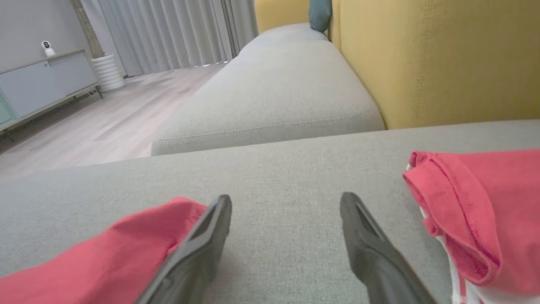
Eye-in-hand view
- Taking depth into account, what's the distance between the spot at pixel (149, 39) and the spot at pixel (500, 84)?
- 4.086 metres
- Find the distance between the spot at pixel (351, 149) and the spot at pixel (91, 23).
- 4.073 metres
- How far does the spot at pixel (508, 6) lie from the point of view of this shot?
- 0.399 metres
